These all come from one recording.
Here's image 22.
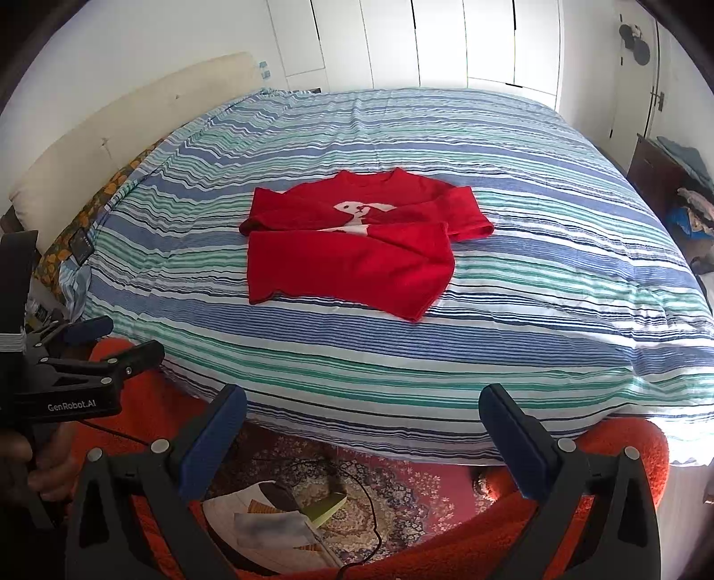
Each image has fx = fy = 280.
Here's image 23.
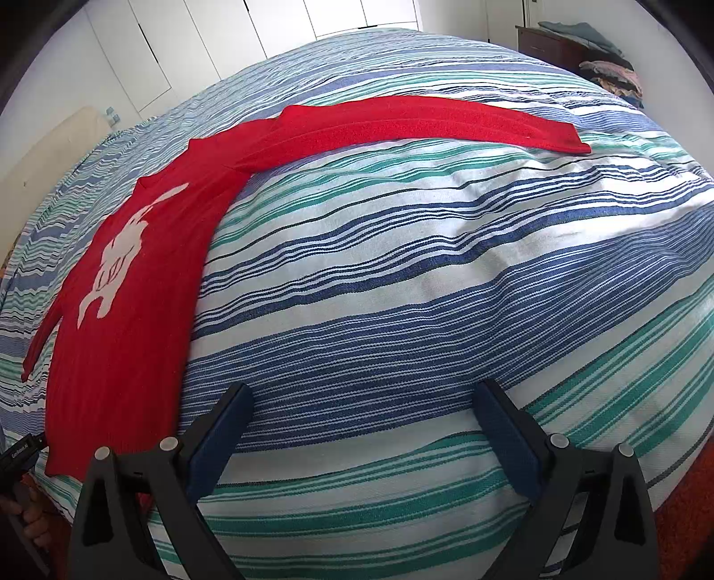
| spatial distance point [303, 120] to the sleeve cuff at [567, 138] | 263 millimetres. |
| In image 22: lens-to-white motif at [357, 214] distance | 514 millimetres. |
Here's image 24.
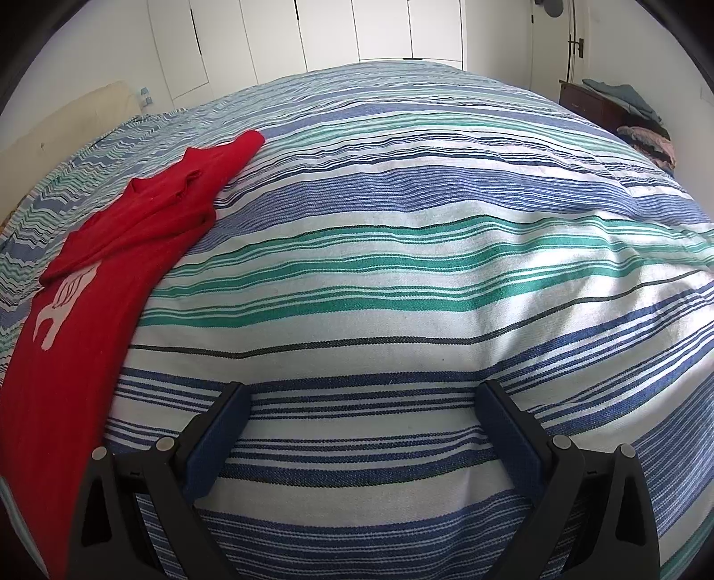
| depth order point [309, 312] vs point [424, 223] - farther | Point [424, 223]. |
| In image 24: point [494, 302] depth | 102 millimetres. |
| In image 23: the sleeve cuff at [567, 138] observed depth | 161 millimetres. |
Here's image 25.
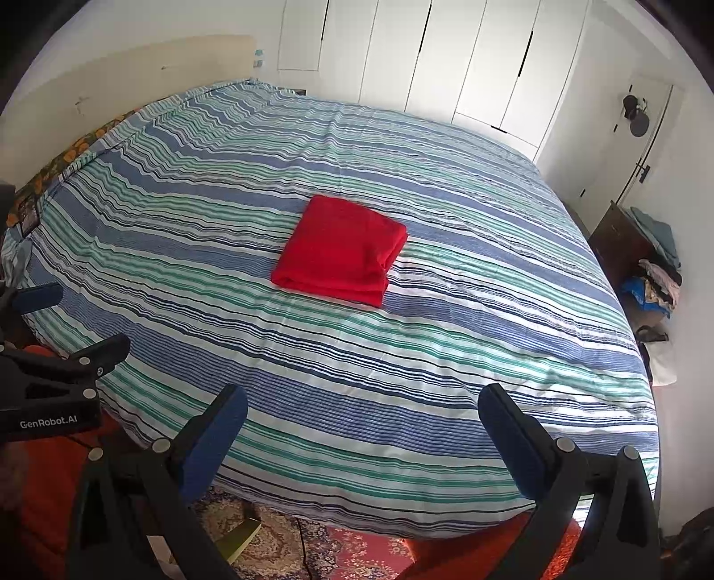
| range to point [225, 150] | 723 millimetres. |
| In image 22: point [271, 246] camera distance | 465 millimetres. |
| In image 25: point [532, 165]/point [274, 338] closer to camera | Point [274, 338]. |
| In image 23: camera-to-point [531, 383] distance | 86 millimetres. |
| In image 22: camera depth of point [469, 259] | 410 millimetres. |
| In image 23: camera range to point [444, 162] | 160 millimetres. |
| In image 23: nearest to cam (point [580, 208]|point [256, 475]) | Point [256, 475]. |
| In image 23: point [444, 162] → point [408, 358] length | 135 millimetres. |
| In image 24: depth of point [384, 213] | 148 millimetres. |
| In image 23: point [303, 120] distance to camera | 236 millimetres. |
